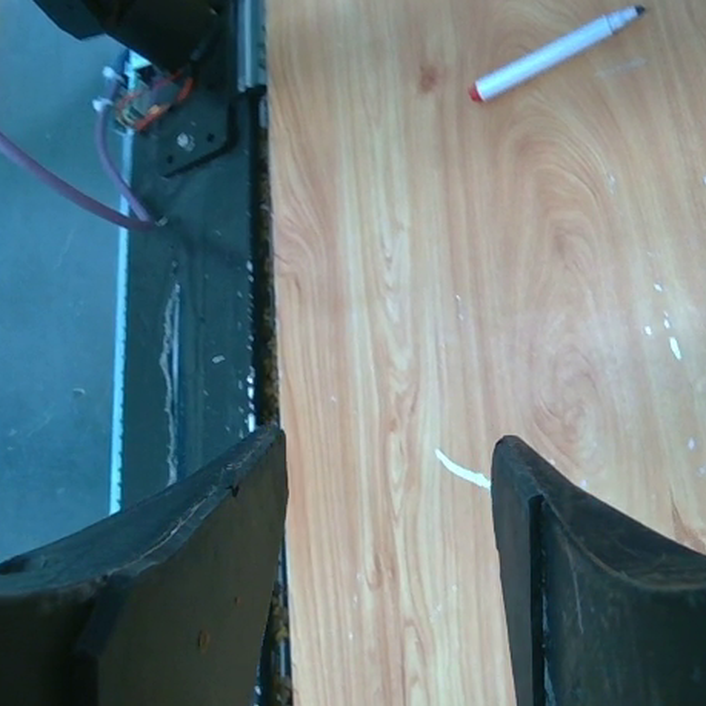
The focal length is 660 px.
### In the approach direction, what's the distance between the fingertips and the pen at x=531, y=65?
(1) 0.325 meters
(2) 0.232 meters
2

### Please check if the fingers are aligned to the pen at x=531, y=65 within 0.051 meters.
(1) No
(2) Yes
1

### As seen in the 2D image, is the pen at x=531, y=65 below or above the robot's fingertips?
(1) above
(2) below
1

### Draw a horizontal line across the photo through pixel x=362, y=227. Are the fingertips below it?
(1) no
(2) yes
2

